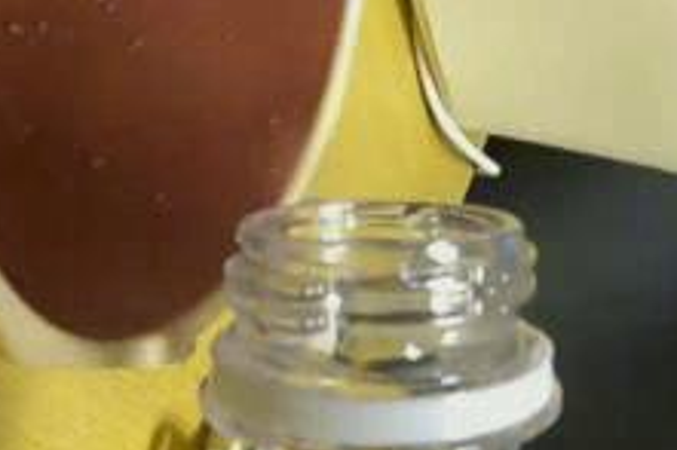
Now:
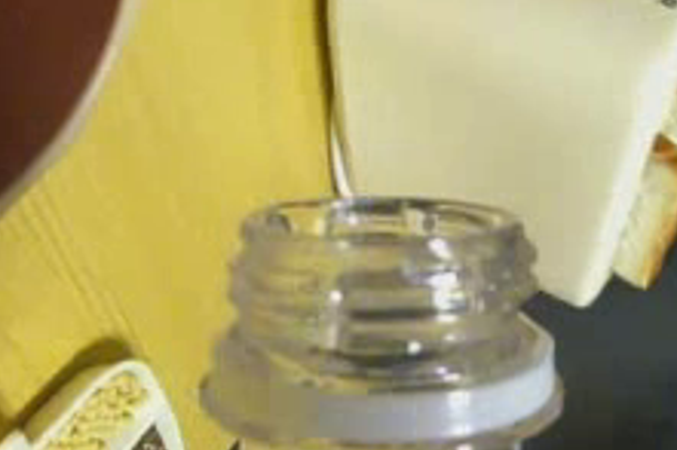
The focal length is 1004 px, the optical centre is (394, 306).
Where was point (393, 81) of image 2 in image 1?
out of view
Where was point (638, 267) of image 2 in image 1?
out of view
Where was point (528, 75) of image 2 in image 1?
out of view
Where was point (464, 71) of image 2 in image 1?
out of view
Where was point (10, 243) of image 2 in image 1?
hidden
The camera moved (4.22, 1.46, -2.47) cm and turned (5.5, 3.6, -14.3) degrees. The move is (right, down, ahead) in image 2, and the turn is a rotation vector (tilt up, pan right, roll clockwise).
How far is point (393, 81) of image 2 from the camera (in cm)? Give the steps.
Match in image 1: out of view, so can't triangulate
Estimated depth ≈ 44.6 cm
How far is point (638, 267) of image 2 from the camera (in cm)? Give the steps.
Match in image 1: out of view, so can't triangulate
Estimated depth ≈ 51.4 cm
